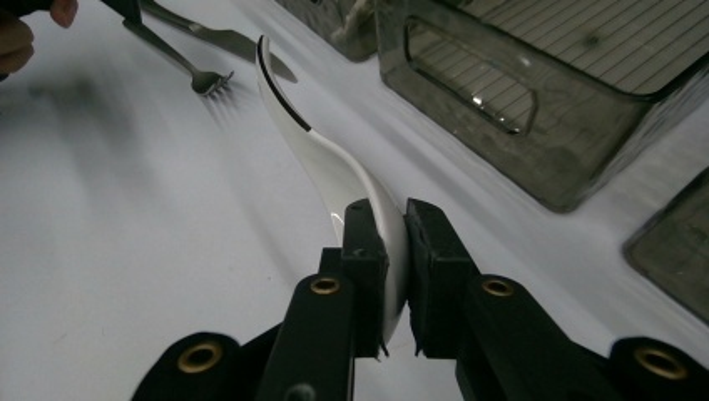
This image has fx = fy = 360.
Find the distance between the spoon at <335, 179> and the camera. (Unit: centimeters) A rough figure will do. About 11 centimeters.
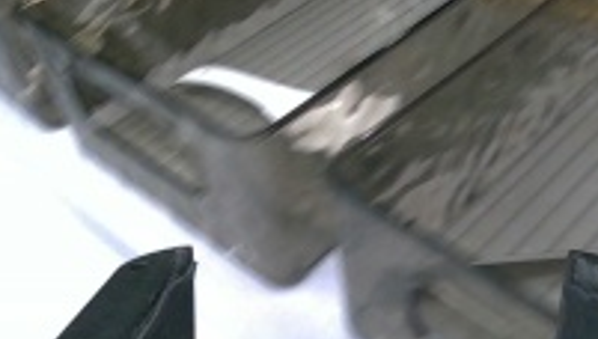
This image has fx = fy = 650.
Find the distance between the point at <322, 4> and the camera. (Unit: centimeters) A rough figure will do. About 41 centimeters.
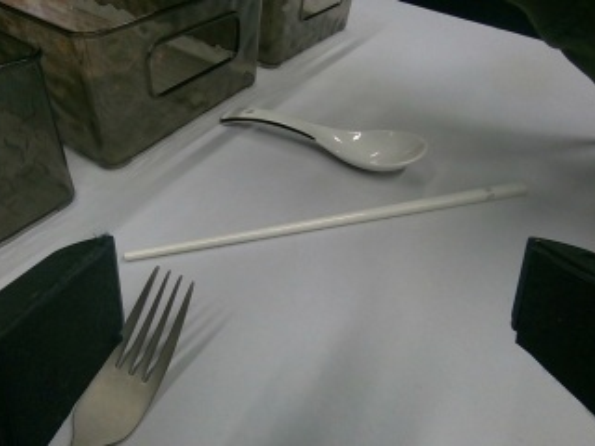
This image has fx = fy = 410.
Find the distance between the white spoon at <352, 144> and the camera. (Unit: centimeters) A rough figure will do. About 27 centimeters.
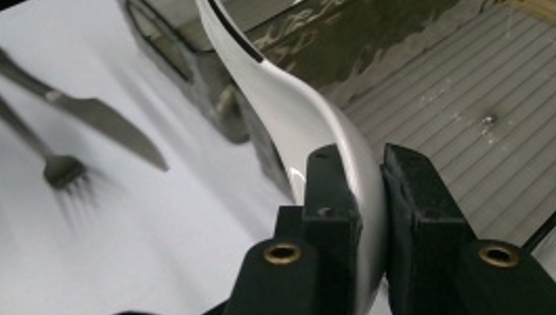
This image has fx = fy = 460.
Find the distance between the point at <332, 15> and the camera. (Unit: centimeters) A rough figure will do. About 24 centimeters.
